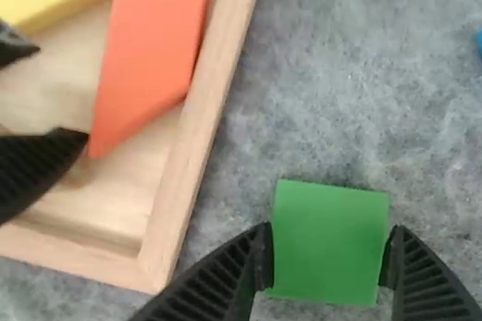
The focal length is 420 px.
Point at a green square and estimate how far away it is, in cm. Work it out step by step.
Position in the image: (328, 217)
Endpoints: (320, 301), (334, 186)
Apparent size = sqrt((334 - 320)^2 + (301 - 186)^2) = 116 px
Real size ≈ 3.6 cm
Depth = focal length * real size / apparent size = 420 * 3.6 / 116 = 13.0 cm
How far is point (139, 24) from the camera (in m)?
0.126
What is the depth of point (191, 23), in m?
0.127
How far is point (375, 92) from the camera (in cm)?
14.1
